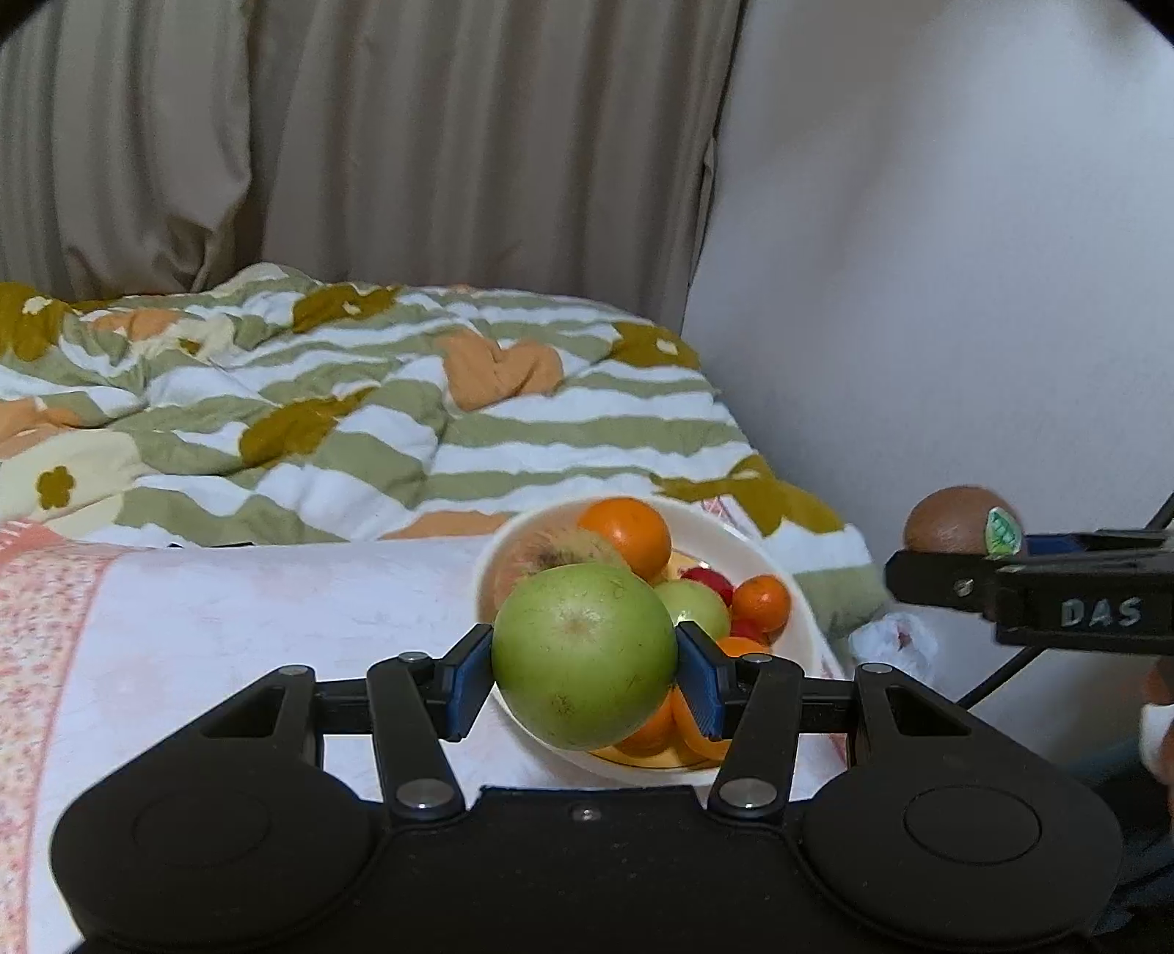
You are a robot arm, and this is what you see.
open gripper how much for the green round fruit at (585, 641)? Reply in plain English. Answer: Around 4.6 centimeters across.
How far off is the white fruit bowl at (715, 544) from whoever took this picture? Reply in plain English. Answer: It's 35.6 centimeters away.
Where along the depth axis is the green round fruit at (585, 641), counting from the camera? Reply in plain English. Answer: Close to 12.3 centimeters.
